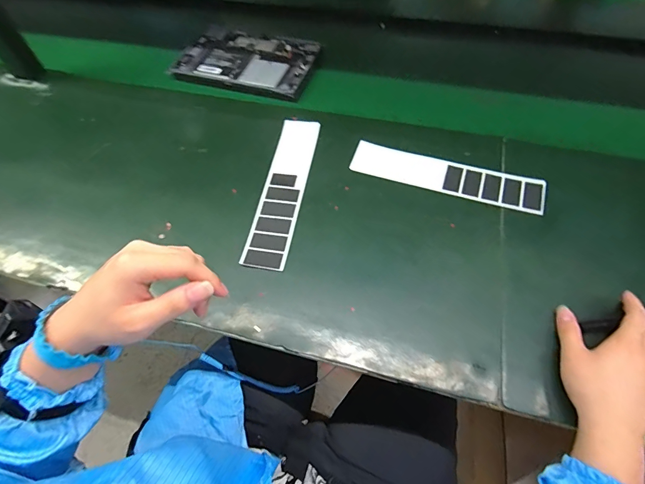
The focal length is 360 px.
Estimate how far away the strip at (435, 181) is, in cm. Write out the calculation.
Edges: (352, 156), (545, 199)
Actual span ≈ 28.6 cm
Span in the image = √((545 - 352)² + (199 - 156)²) = 198 px
Distance = focal length · actual span / span in the image = 360 · 28.6 / 198 = 52.0 cm
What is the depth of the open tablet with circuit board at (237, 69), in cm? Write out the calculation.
Edges: (186, 48), (310, 73)
Actual span ≈ 24.5 cm
Span in the image = √((310 - 186)² + (73 - 48)²) = 126 px
Distance = focal length · actual span / span in the image = 360 · 24.5 / 126 = 70.0 cm
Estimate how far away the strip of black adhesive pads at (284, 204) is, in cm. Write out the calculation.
Edges: (307, 121), (260, 268)
Actual span ≈ 22.7 cm
Span in the image = √((307 - 260)² + (268 - 121)²) = 154 px
Distance = focal length · actual span / span in the image = 360 · 22.7 / 154 = 53.1 cm
